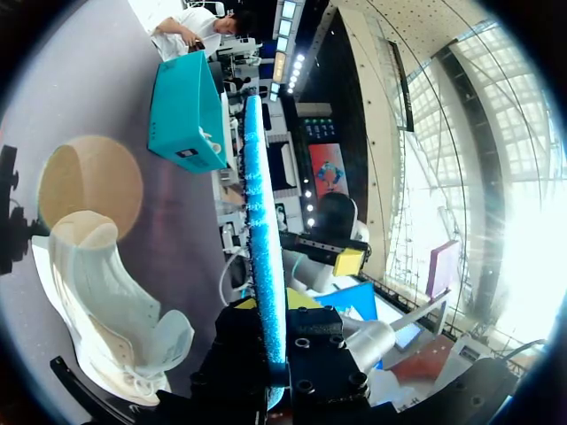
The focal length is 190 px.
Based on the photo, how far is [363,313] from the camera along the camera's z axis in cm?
132.9

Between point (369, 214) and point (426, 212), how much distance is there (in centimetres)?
210.1

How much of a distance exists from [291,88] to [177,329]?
7.605 m

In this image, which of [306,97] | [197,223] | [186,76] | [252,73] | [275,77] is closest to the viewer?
[186,76]

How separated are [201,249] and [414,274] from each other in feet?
18.945

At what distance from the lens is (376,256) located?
599.3cm

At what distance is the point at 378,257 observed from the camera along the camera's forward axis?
5945mm

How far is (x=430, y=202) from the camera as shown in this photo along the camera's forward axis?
4.117 meters

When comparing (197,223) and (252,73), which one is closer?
(197,223)

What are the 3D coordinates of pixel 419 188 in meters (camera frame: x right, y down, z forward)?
(4.189, -0.875, 4.527)

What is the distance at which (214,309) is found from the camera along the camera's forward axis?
2.122ft

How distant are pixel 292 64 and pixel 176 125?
21.979ft

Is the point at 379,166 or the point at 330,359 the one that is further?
the point at 379,166

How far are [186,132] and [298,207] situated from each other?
636.2 cm

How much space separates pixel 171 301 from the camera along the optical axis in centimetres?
35.7

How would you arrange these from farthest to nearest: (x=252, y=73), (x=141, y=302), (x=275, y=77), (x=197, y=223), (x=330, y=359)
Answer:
(x=275, y=77), (x=252, y=73), (x=197, y=223), (x=141, y=302), (x=330, y=359)

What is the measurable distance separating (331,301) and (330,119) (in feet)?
21.938

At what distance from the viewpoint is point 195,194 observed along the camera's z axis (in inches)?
26.84

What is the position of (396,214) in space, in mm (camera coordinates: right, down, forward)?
(3768, -73, 5333)

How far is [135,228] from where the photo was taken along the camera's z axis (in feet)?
0.921

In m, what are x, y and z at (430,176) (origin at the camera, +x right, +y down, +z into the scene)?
(4.420, -1.200, 4.193)

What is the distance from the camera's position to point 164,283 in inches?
13.79

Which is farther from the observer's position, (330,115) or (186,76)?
(330,115)
